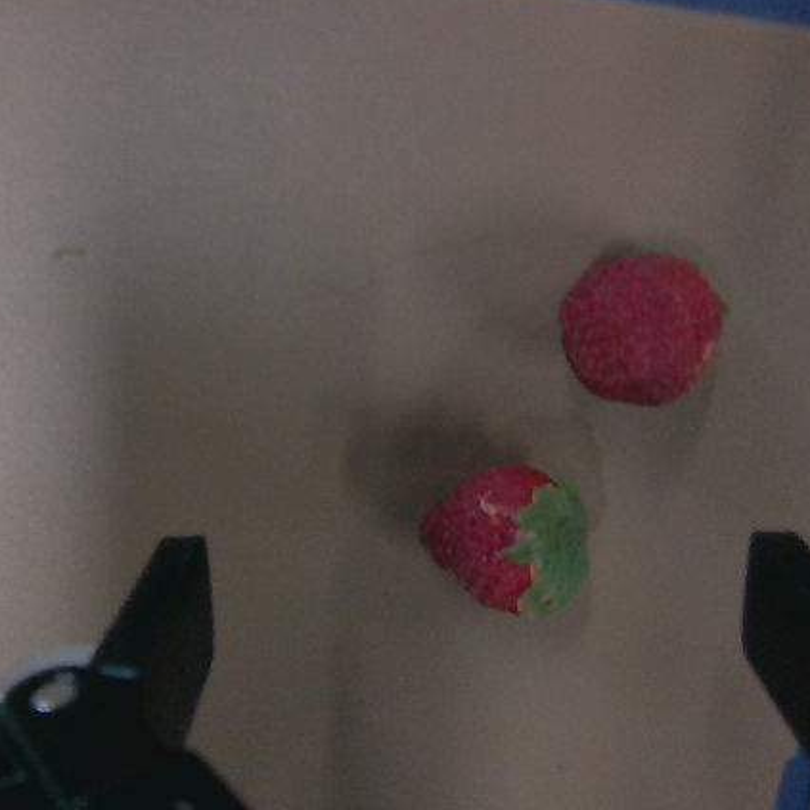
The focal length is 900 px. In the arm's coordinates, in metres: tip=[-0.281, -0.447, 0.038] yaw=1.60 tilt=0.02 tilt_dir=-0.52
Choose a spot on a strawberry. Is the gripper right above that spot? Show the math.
Strawberry: at (508, 531)
Spot straight below the gripper: (472, 513)
Gap right in the image ≈ 0.007 m
Gap up in the image ≈ -0.001 m
Image right, in the arm's axes = (cos(yaw), sin(yaw)) = (cos(1.60), sin(1.60)) = (-0.029, 1.000)
Image up, in the arm's axes = (-sin(yaw), cos(yaw)) = (-1.000, -0.029)
Move = gap right × image right + gap up × image up = 0.007 × (-0.029, 1.000) + (-0.001) × (-1.000, -0.029) = (0.001, 0.007) m
Target = tip + move = (-0.281, -0.447) + (0.001, 0.007) = (-0.280, -0.440) m
Length of the move = √(0.001² + 0.007²) = 0.007 m
Lined up (within 0.02 m)? 0.007 < 0.02, so yes
